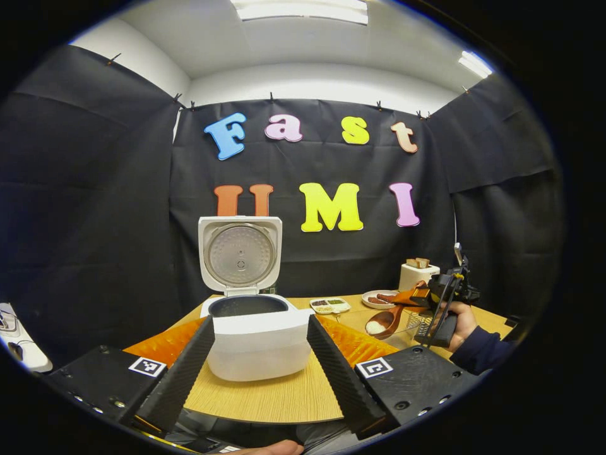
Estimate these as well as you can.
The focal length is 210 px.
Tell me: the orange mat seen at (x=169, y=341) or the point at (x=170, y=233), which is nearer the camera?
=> It looks like the orange mat seen at (x=169, y=341) is nearer.
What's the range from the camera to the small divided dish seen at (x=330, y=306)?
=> About 28.7 inches from the camera.
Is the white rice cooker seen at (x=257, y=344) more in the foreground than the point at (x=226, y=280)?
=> Yes
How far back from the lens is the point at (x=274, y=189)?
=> Depth: 40.7 inches.
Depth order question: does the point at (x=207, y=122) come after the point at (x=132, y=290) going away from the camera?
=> Yes
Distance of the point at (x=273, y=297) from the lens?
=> It's 19.9 inches away.
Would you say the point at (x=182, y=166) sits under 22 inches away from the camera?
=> No
